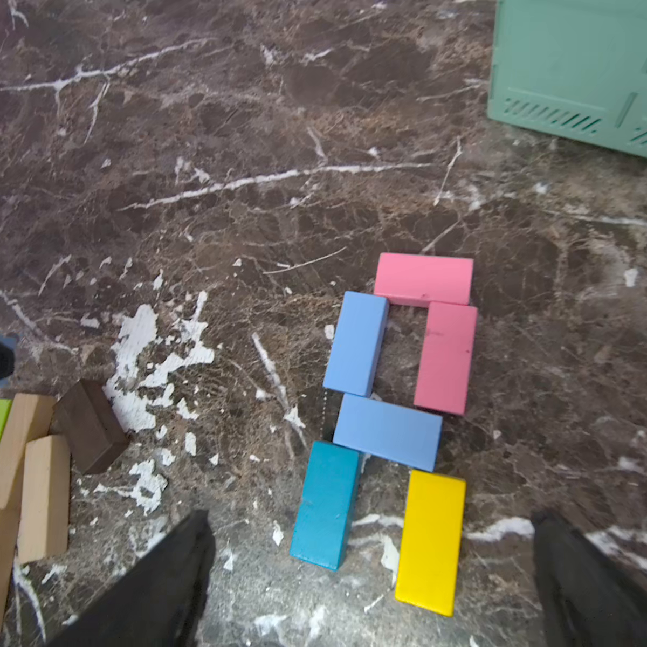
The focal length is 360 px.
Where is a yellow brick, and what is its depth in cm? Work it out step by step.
Position in the image: (431, 542)
Endpoints: (401, 539), (460, 546)
Apparent span = √((460 − 401)² + (546 − 539)²) = 59 px
Actual span ≈ 3.1 cm
Distance = focal length × actual span / apparent span = 360 × 3.1 / 59 = 18.9 cm
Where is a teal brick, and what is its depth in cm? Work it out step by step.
Position in the image: (326, 504)
Endpoints: (301, 500), (353, 511)
Apparent span = √((353 − 301)² + (511 − 500)²) = 53 px
Actual span ≈ 3.1 cm
Distance = focal length × actual span / apparent span = 360 × 3.1 / 53 = 21.1 cm
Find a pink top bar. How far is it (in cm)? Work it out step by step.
Position in the image: (423, 278)
Endpoints: (376, 278), (470, 284)
Apparent span = √((470 − 376)² + (284 − 278)²) = 94 px
Actual span ≈ 6.0 cm
Distance = focal length × actual span / apparent span = 360 × 6.0 / 94 = 23.0 cm
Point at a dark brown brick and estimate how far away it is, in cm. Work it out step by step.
Position in the image: (91, 426)
Endpoints: (67, 390), (108, 467)
Apparent span = √((108 − 67)² + (467 − 390)²) = 87 px
Actual span ≈ 6.3 cm
Distance = focal length × actual span / apparent span = 360 × 6.3 / 87 = 26.1 cm
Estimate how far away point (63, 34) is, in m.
0.423
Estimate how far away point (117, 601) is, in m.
0.065
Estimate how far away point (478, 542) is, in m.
0.201
